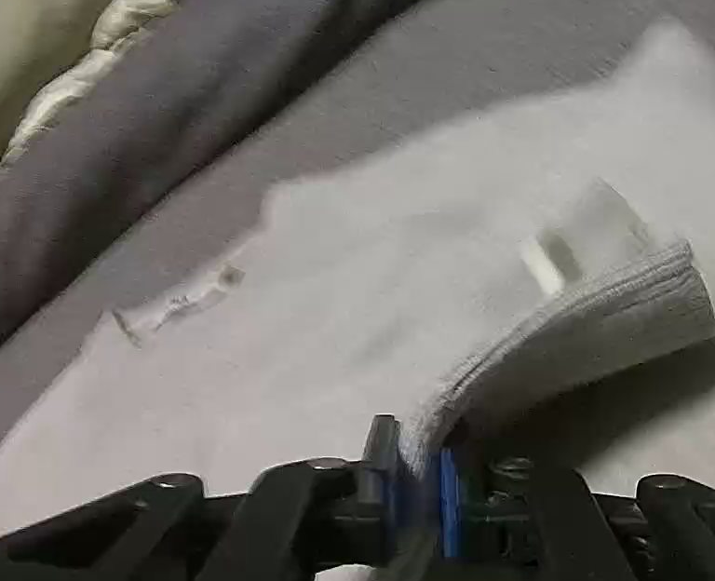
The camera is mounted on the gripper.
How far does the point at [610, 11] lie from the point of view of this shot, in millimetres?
380 mm or so.
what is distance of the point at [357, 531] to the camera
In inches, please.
3.7 in, roughly.
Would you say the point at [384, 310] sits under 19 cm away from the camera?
No
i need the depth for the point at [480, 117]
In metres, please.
Close to 0.375 m.
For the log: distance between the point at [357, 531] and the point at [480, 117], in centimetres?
Around 31.7 cm, point to point.
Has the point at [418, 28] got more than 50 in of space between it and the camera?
No
